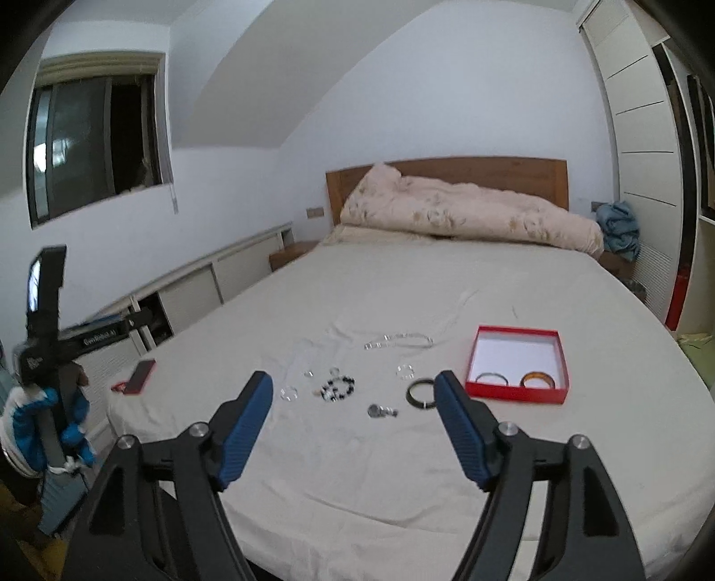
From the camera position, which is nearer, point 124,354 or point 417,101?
point 124,354

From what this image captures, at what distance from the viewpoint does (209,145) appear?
144.2cm

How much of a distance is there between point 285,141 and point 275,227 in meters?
0.778

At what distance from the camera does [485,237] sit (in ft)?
4.503

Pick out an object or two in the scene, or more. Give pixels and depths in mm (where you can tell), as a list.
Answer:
- black-and-white bead bracelet [338, 388]
- dark bangle [418, 393]
- rolled duvet [469, 214]: 1369 mm
- red box [518, 389]: 400 mm
- clear bead strand [393, 339]
- wardrobe [644, 170]

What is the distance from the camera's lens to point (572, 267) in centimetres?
93.1

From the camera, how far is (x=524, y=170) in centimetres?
143.7

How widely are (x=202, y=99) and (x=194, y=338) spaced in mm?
1306

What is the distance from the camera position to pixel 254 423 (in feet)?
0.306

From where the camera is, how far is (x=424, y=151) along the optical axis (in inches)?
66.80

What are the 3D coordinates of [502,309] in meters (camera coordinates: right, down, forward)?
(0.441, 0.024, 0.725)

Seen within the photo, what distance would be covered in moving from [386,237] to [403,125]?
2.944 feet

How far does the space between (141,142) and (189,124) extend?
0.442m

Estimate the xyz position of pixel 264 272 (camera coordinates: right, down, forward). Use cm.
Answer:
(-71.2, -22.6, 214.1)

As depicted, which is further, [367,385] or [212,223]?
[212,223]

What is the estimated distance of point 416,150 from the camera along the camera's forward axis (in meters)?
1.716

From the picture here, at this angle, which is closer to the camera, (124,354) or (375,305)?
(375,305)

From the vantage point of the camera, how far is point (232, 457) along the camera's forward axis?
0.071 metres
